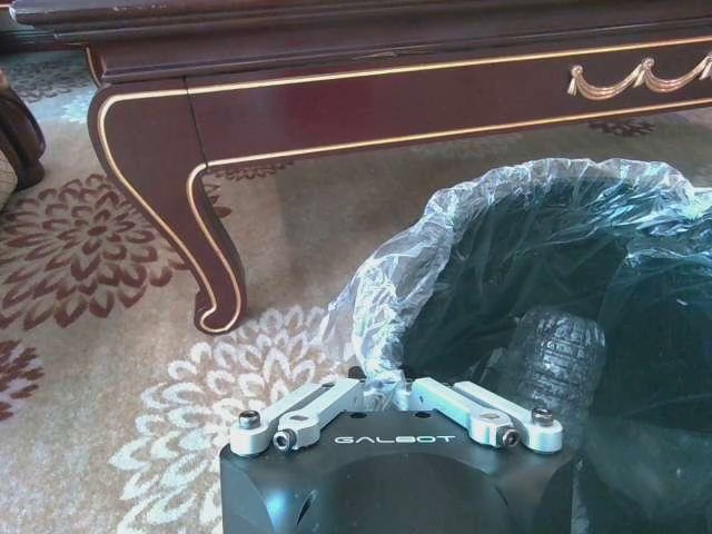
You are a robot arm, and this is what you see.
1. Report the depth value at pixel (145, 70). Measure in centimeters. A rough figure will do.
47cm
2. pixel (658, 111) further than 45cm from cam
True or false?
true
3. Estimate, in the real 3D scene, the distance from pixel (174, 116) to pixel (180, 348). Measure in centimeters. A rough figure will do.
40cm
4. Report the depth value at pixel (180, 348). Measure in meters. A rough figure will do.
0.74m
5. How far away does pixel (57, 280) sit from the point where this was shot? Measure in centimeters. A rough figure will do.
87cm
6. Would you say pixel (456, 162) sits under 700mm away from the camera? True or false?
false
